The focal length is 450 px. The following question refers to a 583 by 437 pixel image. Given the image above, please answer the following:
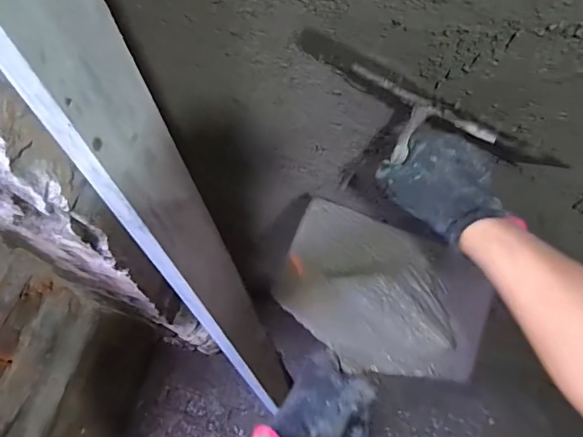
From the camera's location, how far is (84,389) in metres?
1.22

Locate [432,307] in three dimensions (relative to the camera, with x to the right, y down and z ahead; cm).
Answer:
(16.8, 10.5, 55.4)

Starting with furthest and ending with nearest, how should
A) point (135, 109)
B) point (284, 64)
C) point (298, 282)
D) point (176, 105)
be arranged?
point (176, 105)
point (298, 282)
point (284, 64)
point (135, 109)

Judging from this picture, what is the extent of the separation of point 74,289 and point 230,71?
2.843 ft

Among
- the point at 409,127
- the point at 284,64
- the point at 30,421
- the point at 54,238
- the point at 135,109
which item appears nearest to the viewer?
the point at 135,109

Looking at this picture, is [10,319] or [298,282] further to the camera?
[10,319]

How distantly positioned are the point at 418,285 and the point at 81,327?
990mm

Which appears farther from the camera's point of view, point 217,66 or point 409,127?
point 217,66

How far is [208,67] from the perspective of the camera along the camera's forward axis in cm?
55.1

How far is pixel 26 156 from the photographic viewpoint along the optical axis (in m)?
0.50

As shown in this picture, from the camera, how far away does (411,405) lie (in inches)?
52.58

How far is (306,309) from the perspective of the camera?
0.58 m

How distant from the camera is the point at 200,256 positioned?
0.49 m

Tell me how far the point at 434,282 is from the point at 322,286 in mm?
138

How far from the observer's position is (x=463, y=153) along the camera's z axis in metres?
0.43

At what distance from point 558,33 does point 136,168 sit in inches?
14.69

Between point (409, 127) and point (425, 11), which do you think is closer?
point (425, 11)

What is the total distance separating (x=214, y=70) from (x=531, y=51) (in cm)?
35.0

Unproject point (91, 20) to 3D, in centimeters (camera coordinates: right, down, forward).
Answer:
(-12.4, -12.3, 26.4)

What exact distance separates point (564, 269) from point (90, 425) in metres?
1.24

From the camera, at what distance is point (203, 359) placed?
1343 mm

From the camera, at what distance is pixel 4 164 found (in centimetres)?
49.7

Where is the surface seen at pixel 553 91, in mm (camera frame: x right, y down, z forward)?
(255, -125, 442)
